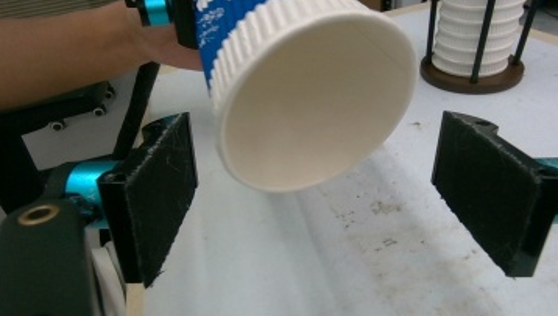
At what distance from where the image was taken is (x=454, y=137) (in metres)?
0.098

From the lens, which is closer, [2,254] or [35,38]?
[2,254]

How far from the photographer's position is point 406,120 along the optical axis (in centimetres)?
32.8

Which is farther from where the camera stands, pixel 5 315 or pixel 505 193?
pixel 505 193

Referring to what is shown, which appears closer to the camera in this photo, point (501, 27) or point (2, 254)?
point (2, 254)

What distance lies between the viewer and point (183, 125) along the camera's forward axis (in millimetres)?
103

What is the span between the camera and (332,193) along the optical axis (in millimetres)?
266

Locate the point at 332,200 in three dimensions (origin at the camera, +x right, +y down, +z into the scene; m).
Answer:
(0.041, 0.032, 0.261)

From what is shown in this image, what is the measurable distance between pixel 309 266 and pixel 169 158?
0.504ft

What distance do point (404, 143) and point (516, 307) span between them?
15.4cm

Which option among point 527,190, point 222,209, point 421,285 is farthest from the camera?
point 222,209

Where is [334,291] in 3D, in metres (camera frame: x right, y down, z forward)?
(0.033, 0.080, 0.202)

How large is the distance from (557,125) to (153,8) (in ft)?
1.096

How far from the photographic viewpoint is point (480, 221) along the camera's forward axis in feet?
0.285

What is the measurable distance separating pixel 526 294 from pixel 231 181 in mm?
218

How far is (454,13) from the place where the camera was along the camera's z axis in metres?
0.330

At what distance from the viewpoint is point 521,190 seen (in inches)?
2.85

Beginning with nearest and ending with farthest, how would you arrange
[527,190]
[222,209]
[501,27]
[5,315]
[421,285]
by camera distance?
[5,315] < [527,190] < [421,285] < [222,209] < [501,27]

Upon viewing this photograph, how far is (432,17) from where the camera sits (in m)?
0.363

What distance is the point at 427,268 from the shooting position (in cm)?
20.5

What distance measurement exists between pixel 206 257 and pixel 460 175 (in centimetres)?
18.6

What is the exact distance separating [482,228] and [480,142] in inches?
0.88

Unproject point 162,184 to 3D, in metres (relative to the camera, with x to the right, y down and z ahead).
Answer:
(-0.029, 0.007, 0.087)
